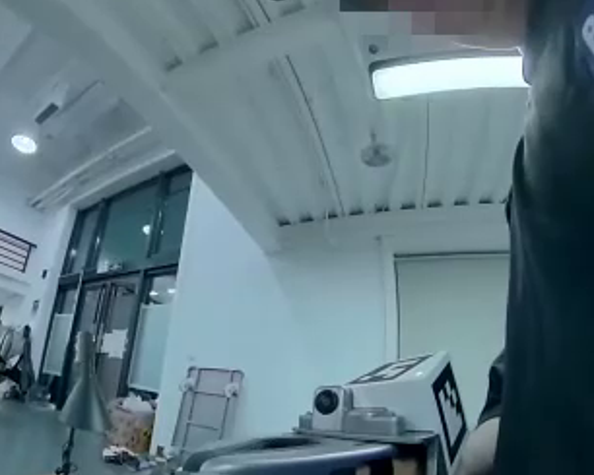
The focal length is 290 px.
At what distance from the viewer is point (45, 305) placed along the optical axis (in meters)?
3.825

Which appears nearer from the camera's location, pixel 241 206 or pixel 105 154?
pixel 241 206

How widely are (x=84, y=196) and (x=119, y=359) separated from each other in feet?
10.443

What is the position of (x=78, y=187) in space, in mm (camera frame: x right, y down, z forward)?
(-3743, -1184, 4456)

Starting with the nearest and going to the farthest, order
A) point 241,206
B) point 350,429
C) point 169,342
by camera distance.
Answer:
point 350,429, point 241,206, point 169,342

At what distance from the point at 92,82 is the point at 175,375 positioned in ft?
13.244

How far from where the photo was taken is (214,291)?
3.080 meters

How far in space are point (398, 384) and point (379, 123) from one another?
7.369 ft

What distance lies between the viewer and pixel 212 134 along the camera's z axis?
2.026m

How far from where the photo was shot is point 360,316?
2.736 metres

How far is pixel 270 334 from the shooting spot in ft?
9.032

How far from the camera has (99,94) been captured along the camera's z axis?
3526mm

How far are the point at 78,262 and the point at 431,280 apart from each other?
5214 mm

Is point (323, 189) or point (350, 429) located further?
point (323, 189)

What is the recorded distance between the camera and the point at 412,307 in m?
2.793

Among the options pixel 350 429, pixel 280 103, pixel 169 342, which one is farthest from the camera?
pixel 169 342

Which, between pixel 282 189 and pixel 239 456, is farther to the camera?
pixel 282 189

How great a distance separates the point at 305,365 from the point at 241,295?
0.972 meters

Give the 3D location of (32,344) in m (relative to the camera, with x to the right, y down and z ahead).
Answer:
(-4.573, 1.664, 3.480)

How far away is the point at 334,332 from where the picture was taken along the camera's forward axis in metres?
2.691

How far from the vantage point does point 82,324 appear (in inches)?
143.73

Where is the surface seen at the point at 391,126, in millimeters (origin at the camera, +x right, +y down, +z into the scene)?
(665, -761, 2208)

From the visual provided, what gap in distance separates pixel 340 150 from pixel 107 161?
3.711 meters
